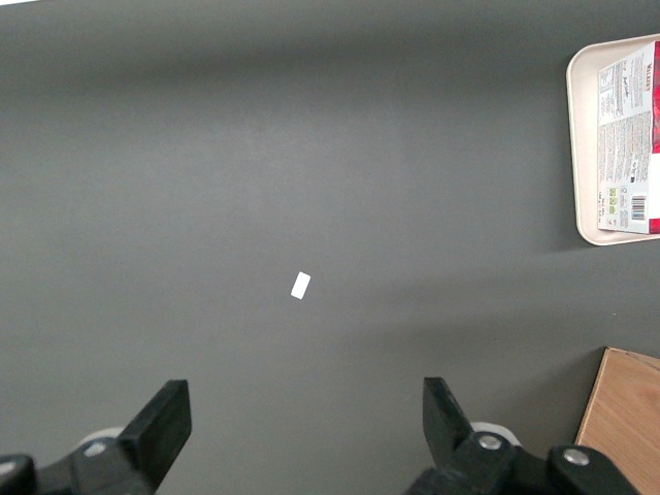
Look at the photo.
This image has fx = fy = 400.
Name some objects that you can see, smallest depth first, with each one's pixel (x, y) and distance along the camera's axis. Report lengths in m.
1. white tray: [583, 69]; 0.521 m
2. small white paper piece: [302, 282]; 0.577 m

